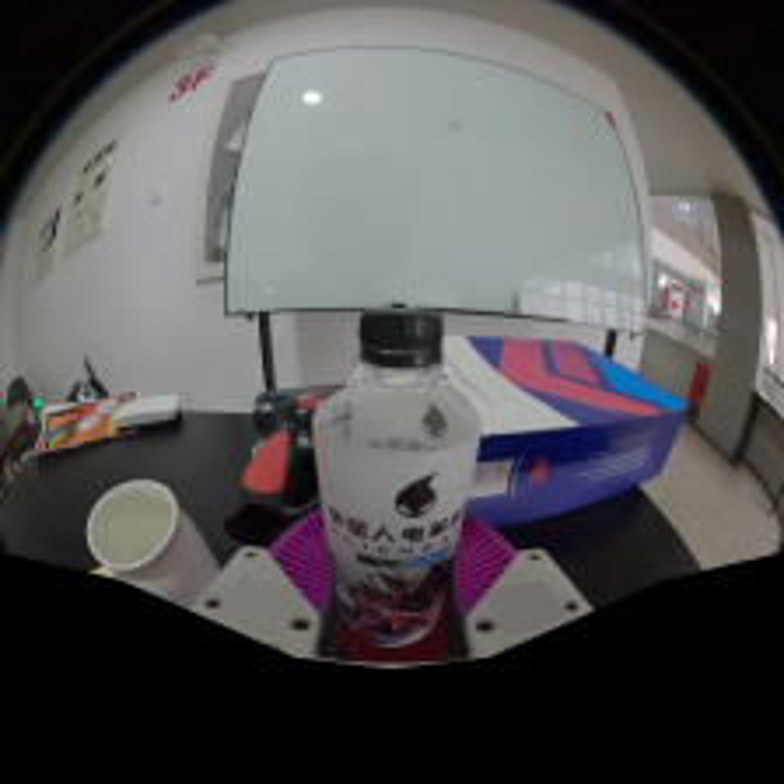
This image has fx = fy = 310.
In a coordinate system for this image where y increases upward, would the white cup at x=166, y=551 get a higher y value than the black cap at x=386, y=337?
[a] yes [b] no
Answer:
b
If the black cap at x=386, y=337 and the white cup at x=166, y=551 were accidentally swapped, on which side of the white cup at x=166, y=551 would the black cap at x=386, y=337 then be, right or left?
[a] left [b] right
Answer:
a
